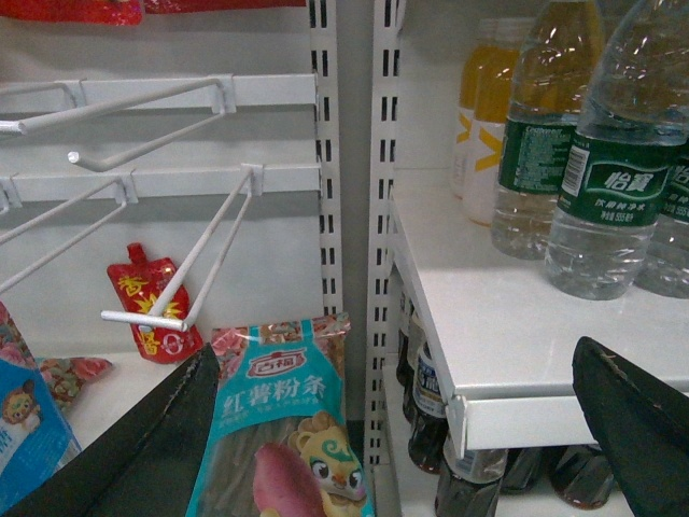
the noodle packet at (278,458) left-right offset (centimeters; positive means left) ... 8.3
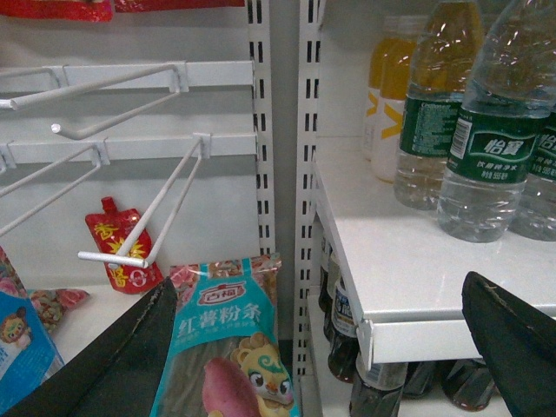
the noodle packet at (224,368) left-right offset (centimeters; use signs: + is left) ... 8.3
